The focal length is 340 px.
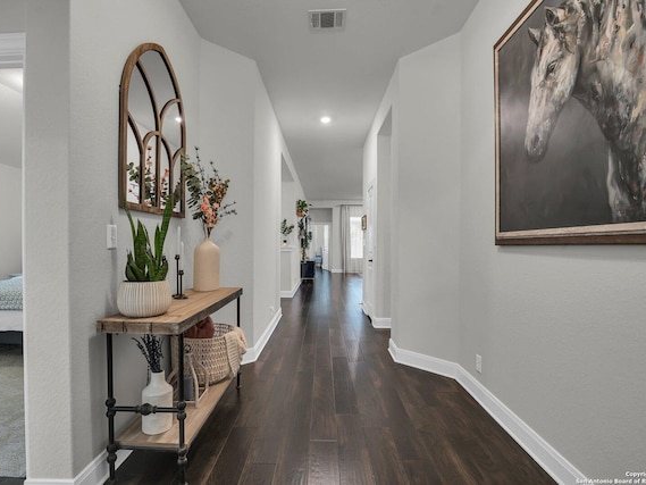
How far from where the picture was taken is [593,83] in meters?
1.42

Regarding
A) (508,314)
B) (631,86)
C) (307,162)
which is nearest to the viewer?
(631,86)

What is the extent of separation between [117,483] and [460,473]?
5.24 ft

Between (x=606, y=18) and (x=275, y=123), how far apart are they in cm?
370

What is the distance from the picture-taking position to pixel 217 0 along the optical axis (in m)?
2.42

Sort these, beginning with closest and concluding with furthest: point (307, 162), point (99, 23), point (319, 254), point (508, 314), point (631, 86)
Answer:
point (631, 86) < point (99, 23) < point (508, 314) < point (307, 162) < point (319, 254)

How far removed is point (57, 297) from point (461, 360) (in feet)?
8.86

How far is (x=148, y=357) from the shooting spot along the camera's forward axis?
1677 millimetres

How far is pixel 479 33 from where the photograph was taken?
2.48m

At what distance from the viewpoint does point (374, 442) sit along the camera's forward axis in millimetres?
1873

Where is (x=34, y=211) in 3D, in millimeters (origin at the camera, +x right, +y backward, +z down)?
(-1165, -1307, -123)

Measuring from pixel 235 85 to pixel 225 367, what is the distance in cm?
242

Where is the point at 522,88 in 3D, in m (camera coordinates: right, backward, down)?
(1.12, -1.93, -0.87)

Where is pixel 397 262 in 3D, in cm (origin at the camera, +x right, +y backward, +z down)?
(69, -314, 19)

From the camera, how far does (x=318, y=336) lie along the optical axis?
157 inches

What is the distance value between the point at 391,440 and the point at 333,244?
34.8ft

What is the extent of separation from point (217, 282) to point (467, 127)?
89.0 inches

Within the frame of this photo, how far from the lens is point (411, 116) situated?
10.00ft

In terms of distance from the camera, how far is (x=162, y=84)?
2131 mm

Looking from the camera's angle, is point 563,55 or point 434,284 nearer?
point 563,55

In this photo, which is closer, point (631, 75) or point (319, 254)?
point (631, 75)

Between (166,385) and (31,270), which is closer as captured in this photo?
(31,270)

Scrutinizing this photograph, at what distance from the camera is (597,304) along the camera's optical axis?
1.42 metres
